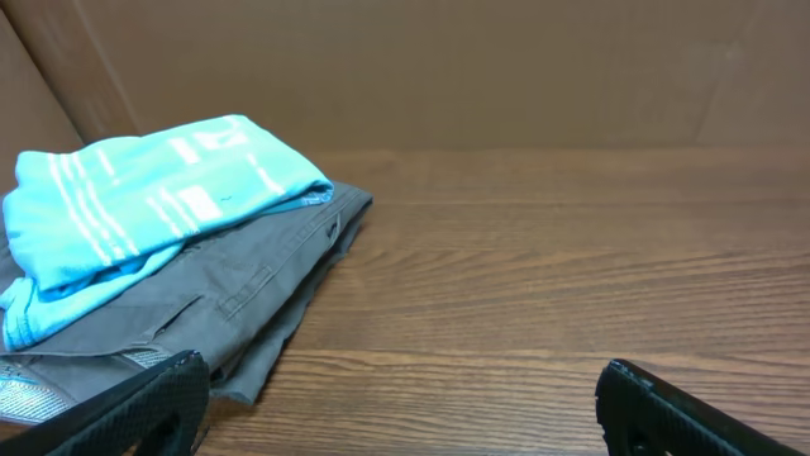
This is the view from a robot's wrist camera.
Input: distance from fingertips to the grey garment at (x=220, y=303), in cm? Number only.
Output: 19.1
